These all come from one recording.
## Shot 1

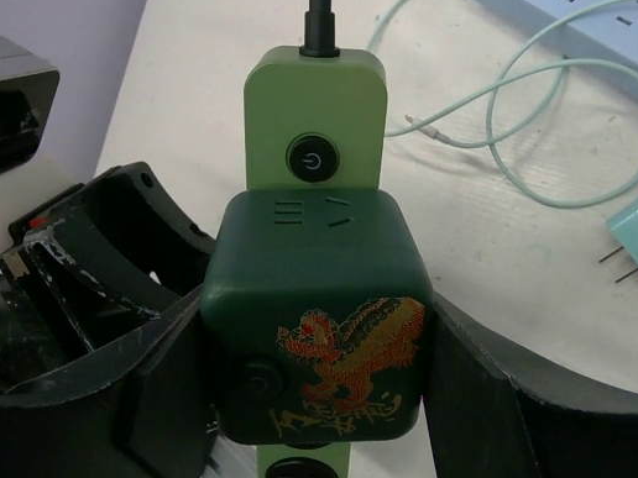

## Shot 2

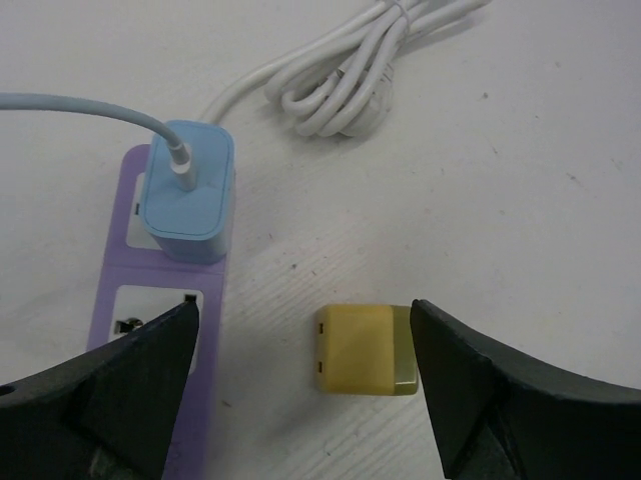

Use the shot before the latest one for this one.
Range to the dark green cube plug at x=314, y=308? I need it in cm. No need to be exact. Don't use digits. Eleven centimetres
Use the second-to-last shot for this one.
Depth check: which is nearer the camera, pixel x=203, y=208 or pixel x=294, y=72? Pixel x=294, y=72
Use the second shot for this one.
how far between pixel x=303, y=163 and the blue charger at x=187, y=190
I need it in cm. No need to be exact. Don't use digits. Ten centimetres
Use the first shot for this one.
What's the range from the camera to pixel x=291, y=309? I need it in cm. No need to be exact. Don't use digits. Eleven centimetres
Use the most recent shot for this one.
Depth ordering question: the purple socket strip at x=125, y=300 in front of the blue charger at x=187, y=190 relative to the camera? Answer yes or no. No
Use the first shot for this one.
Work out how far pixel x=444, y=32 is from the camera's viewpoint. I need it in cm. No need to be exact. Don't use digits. Thirty-three centimetres
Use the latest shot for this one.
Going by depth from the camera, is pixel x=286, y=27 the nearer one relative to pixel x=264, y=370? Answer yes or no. No
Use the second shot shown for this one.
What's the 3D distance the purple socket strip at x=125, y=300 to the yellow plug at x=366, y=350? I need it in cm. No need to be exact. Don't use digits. Ten centimetres
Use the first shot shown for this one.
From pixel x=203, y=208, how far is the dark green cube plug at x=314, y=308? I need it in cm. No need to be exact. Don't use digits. Thirty-eight centimetres
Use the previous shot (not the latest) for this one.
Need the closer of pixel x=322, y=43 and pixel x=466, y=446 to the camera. Pixel x=466, y=446
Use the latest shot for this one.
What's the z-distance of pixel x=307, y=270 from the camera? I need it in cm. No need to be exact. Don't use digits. Twenty centimetres
